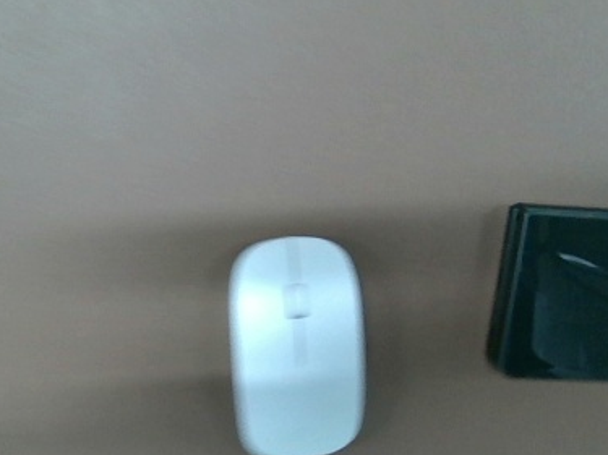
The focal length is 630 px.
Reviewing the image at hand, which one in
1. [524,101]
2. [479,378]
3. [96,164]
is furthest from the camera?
[479,378]

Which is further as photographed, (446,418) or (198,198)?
(446,418)

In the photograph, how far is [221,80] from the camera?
0.932 feet

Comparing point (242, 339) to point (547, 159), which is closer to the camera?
point (242, 339)

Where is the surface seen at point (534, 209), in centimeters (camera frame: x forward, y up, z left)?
(30.7, 0.8, -10.6)

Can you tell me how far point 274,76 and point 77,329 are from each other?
0.494 feet

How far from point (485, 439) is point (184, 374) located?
16.4 cm

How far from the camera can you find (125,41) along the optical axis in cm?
27.4

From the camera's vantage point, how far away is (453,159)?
308 mm

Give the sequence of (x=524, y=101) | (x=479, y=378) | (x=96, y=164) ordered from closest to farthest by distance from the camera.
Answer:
(x=96, y=164)
(x=524, y=101)
(x=479, y=378)

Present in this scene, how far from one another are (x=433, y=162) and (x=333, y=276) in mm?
71

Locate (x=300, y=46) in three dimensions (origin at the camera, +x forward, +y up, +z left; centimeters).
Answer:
(28.8, 8.0, 0.2)

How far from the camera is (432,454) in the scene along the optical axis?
33.4 cm

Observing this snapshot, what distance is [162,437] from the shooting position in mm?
308

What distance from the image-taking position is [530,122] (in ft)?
1.020

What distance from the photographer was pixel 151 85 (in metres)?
0.279

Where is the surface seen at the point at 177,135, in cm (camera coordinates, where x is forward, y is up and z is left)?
(28.5, 4.2, 5.8)

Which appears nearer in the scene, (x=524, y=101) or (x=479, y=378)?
(x=524, y=101)

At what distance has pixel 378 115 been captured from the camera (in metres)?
0.299

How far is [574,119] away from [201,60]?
175mm

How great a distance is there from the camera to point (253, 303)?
11.46 inches

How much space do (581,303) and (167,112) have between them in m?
0.216

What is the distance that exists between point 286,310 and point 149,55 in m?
0.129
